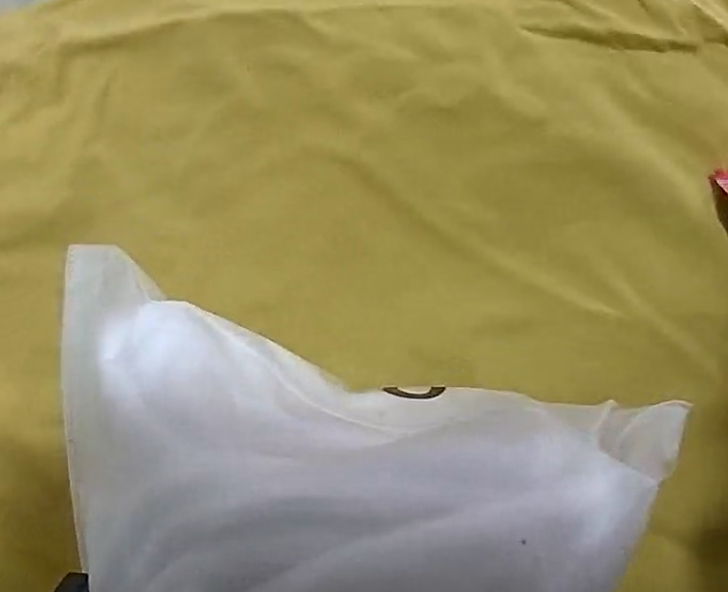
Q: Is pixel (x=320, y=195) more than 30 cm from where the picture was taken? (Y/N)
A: N
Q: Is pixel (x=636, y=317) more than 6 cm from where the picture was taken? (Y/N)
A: Y
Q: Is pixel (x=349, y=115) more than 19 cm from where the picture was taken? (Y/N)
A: N
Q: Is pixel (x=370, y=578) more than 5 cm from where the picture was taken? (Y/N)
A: Y
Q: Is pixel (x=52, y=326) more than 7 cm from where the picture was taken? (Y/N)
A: Y
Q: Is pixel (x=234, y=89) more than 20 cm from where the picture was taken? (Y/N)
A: N
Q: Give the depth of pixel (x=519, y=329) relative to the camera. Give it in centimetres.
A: 12.9 cm
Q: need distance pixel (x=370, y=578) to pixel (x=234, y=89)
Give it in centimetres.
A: 11.1 cm
